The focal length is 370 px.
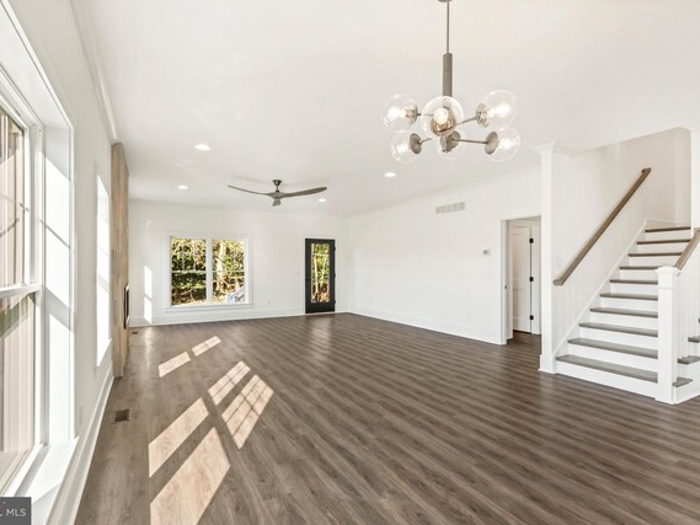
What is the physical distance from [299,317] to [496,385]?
6.19 m

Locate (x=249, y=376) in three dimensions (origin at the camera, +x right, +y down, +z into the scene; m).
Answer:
(-1.24, 1.40, 4.47)

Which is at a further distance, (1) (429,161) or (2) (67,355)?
(1) (429,161)

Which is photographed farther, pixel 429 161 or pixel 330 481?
pixel 429 161

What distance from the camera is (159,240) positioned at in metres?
8.37

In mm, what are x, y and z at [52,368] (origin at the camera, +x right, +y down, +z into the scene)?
(-1622, 576, 1959)

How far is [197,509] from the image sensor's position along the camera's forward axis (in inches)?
79.7

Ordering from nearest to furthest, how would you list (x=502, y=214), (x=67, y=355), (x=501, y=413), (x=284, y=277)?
(x=67, y=355), (x=501, y=413), (x=502, y=214), (x=284, y=277)

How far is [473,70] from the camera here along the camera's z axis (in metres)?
2.86

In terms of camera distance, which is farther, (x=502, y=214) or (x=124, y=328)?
(x=502, y=214)

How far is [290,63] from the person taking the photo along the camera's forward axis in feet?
8.90

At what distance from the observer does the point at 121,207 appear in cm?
463

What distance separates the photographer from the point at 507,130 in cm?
240

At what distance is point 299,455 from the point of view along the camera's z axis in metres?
2.63

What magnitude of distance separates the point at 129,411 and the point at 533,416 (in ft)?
12.2

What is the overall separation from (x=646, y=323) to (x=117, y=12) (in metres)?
6.03

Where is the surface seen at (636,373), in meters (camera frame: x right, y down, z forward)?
(3.13, 1.21, 4.12)

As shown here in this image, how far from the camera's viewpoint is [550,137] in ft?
14.4

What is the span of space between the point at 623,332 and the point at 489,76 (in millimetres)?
3614

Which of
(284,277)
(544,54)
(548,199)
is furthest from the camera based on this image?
(284,277)

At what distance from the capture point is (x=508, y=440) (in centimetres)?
288

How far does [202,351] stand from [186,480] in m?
3.78

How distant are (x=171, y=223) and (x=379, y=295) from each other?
5.35 metres
